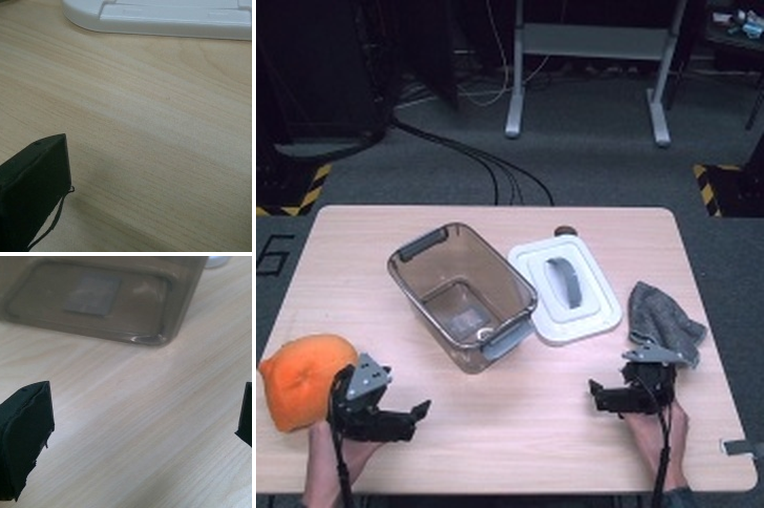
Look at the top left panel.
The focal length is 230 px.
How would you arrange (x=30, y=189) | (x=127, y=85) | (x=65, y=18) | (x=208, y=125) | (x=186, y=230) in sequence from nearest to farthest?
(x=30, y=189)
(x=186, y=230)
(x=208, y=125)
(x=127, y=85)
(x=65, y=18)

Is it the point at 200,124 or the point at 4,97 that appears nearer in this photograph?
the point at 200,124

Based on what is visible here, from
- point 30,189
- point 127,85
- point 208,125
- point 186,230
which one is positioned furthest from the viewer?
point 127,85

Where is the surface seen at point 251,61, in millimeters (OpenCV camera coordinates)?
(73, -38, 124)

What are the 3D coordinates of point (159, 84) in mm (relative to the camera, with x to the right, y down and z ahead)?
(19, -23, 126)

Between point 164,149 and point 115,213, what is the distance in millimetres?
36

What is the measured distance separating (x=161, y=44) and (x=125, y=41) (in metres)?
0.023

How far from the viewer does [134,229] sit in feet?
0.307

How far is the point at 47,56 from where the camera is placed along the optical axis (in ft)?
0.495

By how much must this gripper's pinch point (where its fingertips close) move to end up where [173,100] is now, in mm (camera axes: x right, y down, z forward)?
(1, -22, 10)

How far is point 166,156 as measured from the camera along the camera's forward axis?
0.106 m

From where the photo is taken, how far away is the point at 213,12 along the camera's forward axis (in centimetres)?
13.4

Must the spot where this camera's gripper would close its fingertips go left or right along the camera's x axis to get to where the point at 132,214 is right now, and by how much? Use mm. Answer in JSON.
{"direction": "left", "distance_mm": 22}

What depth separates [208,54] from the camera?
0.131 metres

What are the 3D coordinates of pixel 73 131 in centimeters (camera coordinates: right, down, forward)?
(-2.6, 0.3, 12.1)

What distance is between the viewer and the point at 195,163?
10.2cm

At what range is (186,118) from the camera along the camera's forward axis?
11.4 centimetres

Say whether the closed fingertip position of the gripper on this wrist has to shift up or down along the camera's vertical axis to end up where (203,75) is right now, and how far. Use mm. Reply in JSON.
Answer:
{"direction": "up", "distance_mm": 38}

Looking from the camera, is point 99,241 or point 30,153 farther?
point 99,241

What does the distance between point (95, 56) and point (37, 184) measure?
0.097 metres

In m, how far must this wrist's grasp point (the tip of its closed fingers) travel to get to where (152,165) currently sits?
0.017

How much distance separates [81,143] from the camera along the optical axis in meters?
0.117

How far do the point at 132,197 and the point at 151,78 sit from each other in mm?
66

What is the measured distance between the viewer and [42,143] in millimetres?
77

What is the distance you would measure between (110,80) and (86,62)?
22mm

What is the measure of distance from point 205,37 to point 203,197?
0.098 m
